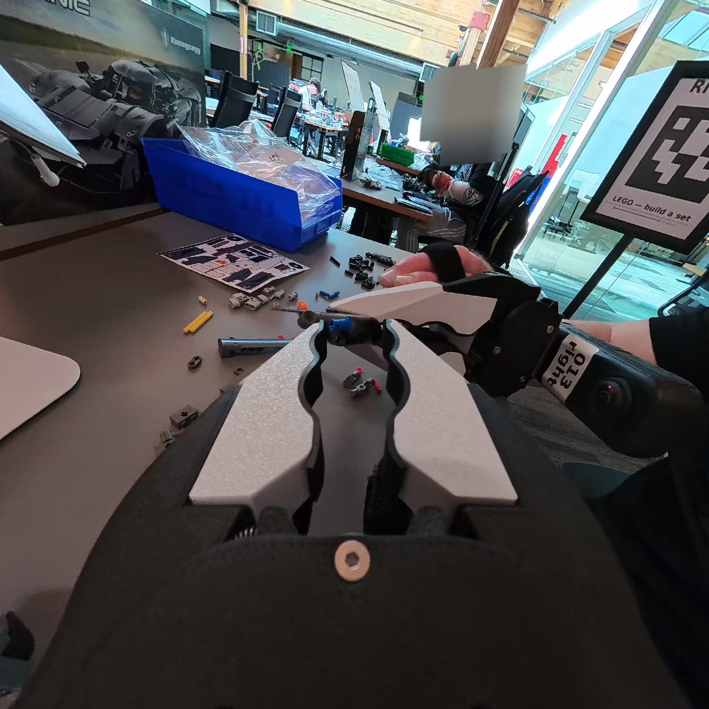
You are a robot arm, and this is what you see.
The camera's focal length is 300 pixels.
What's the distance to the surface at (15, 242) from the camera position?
~35.2 centimeters.
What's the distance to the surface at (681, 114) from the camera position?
~62.4 centimeters.
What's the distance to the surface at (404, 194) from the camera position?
~177.9 centimeters.
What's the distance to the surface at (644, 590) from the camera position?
~27.1 centimeters.
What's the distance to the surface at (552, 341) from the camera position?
~20.8 centimeters.
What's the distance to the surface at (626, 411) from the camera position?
~14.7 centimeters.
